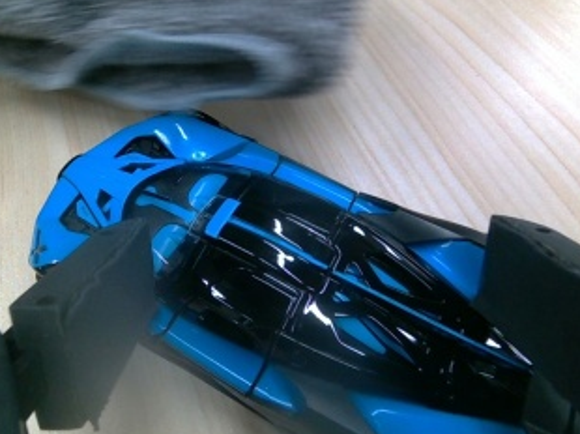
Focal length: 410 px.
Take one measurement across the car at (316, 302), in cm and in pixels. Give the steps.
True size ≈ 12.5 cm
Edge pixels: (53, 189), (526, 392)
Apparent size = √((526 - 53)² + (392 - 189)²) = 515 px
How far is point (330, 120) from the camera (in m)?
0.159
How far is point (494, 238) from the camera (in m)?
0.078
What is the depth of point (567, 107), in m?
0.160
